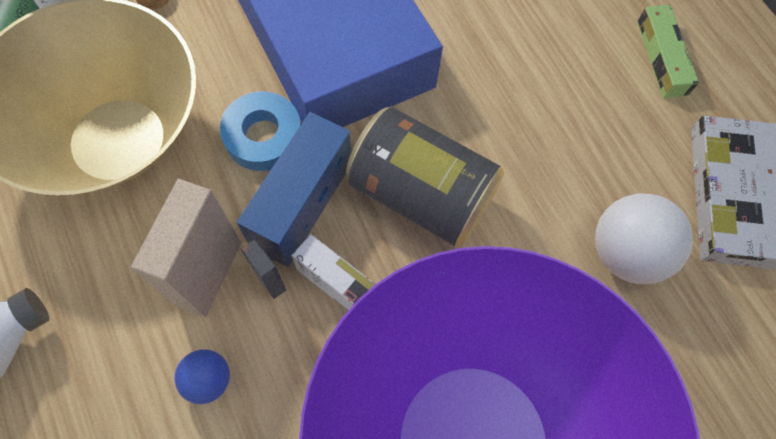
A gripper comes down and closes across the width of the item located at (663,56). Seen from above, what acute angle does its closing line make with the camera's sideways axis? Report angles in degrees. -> 11
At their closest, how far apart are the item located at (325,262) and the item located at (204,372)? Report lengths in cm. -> 9
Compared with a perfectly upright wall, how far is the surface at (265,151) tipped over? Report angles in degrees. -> 90
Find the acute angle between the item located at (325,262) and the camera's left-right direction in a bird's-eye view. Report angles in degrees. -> 38
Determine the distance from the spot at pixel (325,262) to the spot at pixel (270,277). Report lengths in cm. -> 4
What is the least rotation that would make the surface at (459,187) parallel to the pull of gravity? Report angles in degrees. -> 75
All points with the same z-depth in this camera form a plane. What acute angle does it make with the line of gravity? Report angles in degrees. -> 69
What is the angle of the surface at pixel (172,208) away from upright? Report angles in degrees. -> 90
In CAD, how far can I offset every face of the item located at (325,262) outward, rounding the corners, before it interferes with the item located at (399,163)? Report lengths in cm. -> 5
